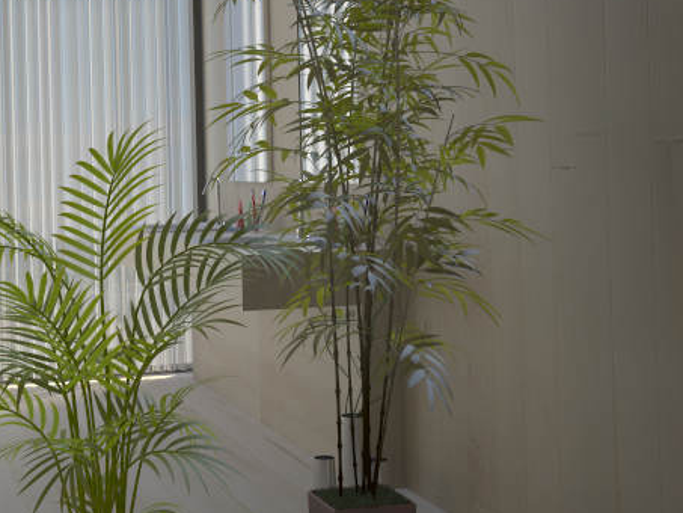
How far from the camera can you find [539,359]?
3.53 m

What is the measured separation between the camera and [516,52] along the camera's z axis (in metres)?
3.55

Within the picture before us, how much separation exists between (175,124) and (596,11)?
3749 millimetres

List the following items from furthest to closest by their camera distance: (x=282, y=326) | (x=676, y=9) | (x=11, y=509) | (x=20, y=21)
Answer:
(x=20, y=21)
(x=282, y=326)
(x=11, y=509)
(x=676, y=9)

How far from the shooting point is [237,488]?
4.43 m

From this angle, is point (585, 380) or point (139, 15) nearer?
point (585, 380)

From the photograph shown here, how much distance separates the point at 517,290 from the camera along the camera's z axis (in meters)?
3.62

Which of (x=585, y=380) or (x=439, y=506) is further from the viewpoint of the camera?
(x=439, y=506)

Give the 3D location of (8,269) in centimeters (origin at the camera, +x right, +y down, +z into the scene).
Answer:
(-163, 7, 643)

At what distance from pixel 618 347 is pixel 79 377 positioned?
124cm

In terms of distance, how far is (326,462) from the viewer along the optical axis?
4.23 metres

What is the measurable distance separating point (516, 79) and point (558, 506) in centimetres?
109

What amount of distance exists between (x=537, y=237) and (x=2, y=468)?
2242 millimetres

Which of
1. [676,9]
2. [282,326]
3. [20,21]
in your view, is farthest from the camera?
[20,21]

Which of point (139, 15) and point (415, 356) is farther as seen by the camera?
point (139, 15)

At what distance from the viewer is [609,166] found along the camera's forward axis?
10.3 feet

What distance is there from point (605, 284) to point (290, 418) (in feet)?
7.12

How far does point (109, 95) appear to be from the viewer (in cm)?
653

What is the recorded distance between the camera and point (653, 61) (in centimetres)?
296

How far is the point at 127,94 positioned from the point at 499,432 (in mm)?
3389

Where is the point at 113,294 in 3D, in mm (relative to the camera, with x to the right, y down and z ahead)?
(-1132, 193, 6600)

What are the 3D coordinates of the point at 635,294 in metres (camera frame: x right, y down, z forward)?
(0.65, 0.08, 3.08)

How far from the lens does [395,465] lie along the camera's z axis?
442cm
